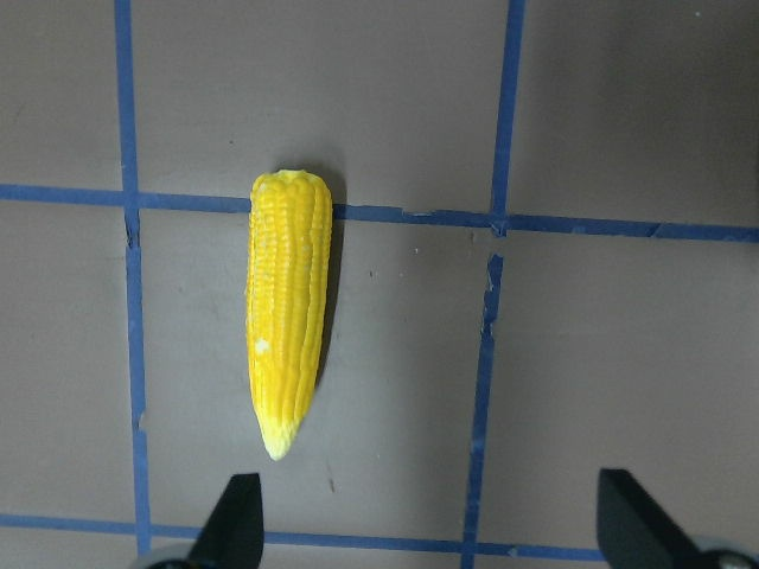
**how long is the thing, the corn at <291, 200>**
18.1 centimeters

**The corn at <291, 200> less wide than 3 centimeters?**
no

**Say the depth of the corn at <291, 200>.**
31.3 centimeters

